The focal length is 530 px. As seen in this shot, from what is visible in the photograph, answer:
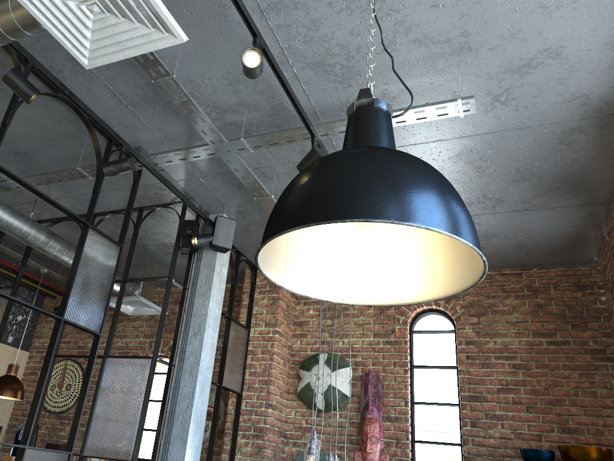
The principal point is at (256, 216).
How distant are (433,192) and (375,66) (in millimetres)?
1756

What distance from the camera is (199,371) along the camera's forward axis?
3.77 metres

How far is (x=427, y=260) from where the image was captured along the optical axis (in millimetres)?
1416

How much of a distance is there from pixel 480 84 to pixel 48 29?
2.06 m

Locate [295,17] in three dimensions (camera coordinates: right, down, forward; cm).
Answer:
(18, -92, 245)

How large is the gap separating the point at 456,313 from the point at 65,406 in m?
4.33

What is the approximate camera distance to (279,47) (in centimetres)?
263

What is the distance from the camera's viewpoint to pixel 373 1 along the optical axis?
1661mm

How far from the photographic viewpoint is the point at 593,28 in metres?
2.32

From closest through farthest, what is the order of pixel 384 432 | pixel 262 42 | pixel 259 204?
pixel 262 42, pixel 259 204, pixel 384 432

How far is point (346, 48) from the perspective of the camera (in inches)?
102

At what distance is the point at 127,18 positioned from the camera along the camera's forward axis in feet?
6.50

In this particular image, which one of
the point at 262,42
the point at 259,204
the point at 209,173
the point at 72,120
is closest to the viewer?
the point at 262,42

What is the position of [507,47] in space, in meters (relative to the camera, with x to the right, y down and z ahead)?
(1.17, -0.79, 2.47)

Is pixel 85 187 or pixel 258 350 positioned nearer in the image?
pixel 85 187

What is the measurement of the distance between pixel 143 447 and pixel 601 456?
4.07 m

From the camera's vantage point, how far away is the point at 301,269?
4.81 feet

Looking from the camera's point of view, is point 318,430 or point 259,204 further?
point 318,430

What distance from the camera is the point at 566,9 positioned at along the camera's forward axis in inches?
88.5

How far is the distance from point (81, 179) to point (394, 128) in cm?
219

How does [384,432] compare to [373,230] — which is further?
[384,432]

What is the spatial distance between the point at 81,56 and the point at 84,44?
84 mm

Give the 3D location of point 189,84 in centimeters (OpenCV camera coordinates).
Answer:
(-38, -74, 295)
